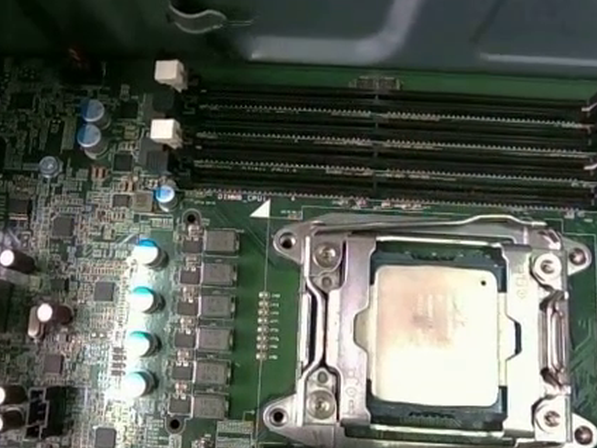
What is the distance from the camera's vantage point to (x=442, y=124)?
19.0cm

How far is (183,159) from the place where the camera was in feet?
0.569

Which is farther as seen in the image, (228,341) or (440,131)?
(440,131)

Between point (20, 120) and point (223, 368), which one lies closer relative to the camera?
point (223, 368)

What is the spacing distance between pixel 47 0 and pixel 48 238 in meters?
0.073

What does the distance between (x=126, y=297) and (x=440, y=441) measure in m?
0.108

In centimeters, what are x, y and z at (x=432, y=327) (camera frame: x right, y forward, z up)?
(4.1, 17.1, -3.2)

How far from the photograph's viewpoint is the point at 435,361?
169 millimetres

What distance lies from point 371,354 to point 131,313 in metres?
0.077

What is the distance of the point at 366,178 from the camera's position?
18.5 centimetres

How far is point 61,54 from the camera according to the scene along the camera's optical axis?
0.187m

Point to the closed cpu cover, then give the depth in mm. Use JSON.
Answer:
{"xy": [337, 333], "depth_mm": 171}

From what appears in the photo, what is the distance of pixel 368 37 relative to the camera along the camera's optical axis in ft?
0.621

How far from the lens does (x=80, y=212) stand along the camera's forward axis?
18.3 centimetres

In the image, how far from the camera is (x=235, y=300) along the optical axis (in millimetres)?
178

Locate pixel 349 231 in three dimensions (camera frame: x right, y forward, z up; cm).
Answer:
(1.6, 18.2, -0.3)

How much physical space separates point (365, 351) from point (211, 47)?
11.3 cm
